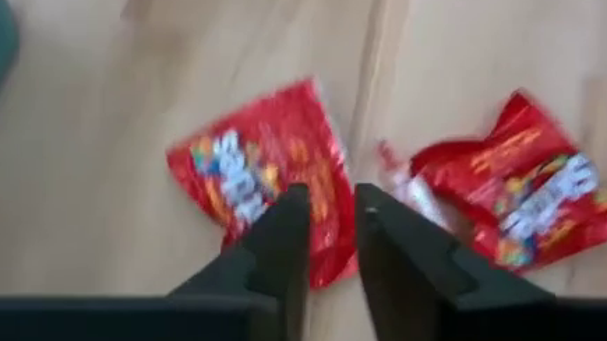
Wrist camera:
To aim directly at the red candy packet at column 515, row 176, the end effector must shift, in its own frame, down.
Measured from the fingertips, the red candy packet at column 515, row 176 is 4.2 inches away.
